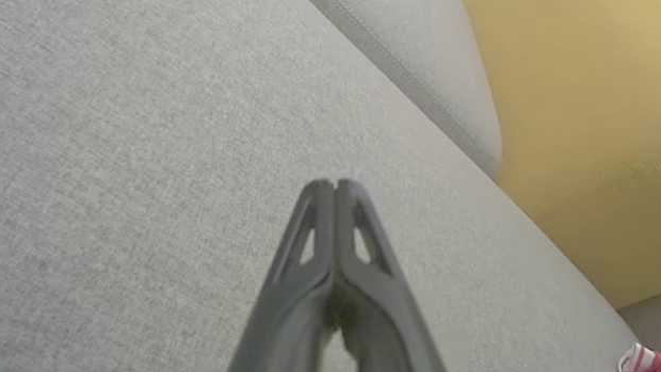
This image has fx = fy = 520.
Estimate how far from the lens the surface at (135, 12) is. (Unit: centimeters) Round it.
24
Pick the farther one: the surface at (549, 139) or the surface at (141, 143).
surface at (549, 139)
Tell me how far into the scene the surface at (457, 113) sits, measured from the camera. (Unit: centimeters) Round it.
72
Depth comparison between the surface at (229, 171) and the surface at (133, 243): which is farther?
surface at (229, 171)
